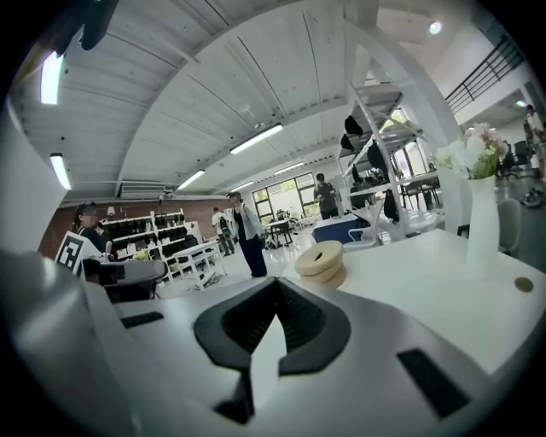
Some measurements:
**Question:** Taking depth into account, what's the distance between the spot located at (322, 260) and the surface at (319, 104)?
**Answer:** approx 2.87 meters

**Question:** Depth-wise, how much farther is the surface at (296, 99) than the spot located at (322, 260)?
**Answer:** 1.44 meters more distance.

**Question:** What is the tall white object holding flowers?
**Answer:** It is a vase.

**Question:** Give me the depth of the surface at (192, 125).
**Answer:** The depth is 1.72 meters.

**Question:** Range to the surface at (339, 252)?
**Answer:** That's 0.38 meters.

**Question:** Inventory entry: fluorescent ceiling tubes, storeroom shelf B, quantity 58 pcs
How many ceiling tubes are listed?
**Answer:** 58 pcs

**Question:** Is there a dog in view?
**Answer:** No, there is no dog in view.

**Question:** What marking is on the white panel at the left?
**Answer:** It has a black and white square pattern, like a printed marker code.

